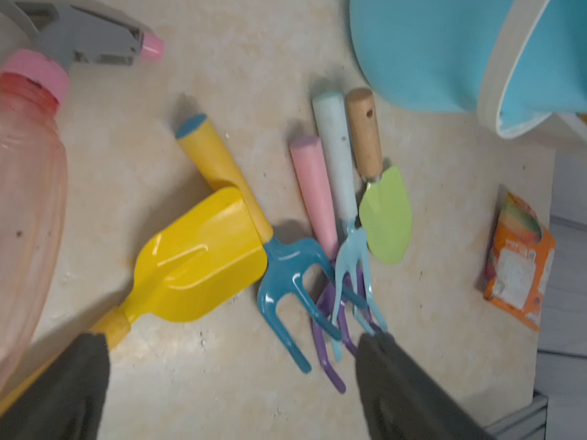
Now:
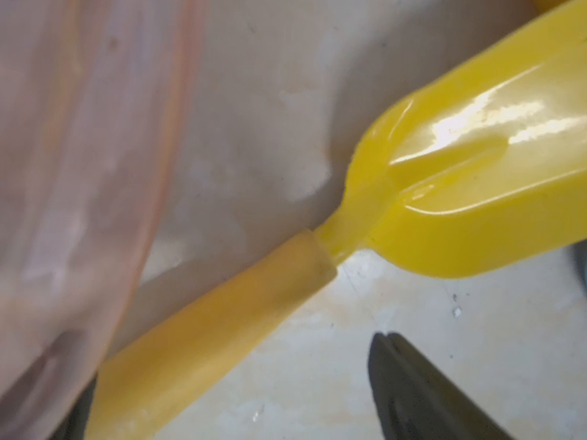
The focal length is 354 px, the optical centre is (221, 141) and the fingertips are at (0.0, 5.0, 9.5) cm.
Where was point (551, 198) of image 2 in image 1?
[228, 272]
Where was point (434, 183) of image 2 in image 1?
[178, 272]
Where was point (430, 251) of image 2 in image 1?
[179, 308]
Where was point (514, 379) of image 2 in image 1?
[241, 378]
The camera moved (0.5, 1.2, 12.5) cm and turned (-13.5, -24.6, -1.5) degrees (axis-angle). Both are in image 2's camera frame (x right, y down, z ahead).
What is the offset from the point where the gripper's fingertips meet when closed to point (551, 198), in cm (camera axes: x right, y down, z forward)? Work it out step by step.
Match in image 1: (228, 272)
Lens distortion: small
Corrected for the turn = (228, 272) rotated by (13.5, 24.6, 1.5) degrees = (384, 193)
Parallax in x = 384 - 551 = -167 px
Pixels from centre = 384 - 221 = 163 px
Depth = (focal length * move right - pixels from centre * move ahead) / parallax = (354 * 0.5 - 163 * 12.5) / (-167) = (177 - 2037.5) / (-167) = -1860.5 / (-167) = 11.1 cm
Right of the camera ~ 10.3 cm
Down from the camera ~ 1.6 cm
Offset = (right, down, depth) - fingertips = (10.3, 1.6, 11.1) - (0.0, 5.0, 9.5) = (10.3, -3.4, 1.6) cm
If I closed now, would that point be between the fingertips? no
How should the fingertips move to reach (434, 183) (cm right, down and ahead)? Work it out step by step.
Match in image 1: (178, 272)
Lens distortion: small
Corrected for the turn = (178, 272) rotated by (13.5, 24.6, 1.5) degrees = (330, 186)
Parallax in x = 330 - 434 = -104 px
Pixels from centre = 330 - 221 = 109 px
Depth = (focal length * move right - pixels from centre * move ahead) / parallax = (354 * 0.5 - 109 * 12.5) / (-104) = (177 - 1362.5) / (-104) = -1185.5 / (-104) = 11.4 cm
Right of the camera = (x - centre x) * depth / focal length = (434 - 221) * 11.4 / 354 = 6.9 cm
Down from the camera = (y - centre y) * depth / focal length = (183 - 141) * 11.4 / 354 = 1.4 cm
Offset = (right, down, depth) - fingertips = (6.9, 1.4, 11.4) - (0.0, 5.0, 9.5) = (6.9, -3.6, 1.9) cm
If I closed now, would that point be between the fingertips? no
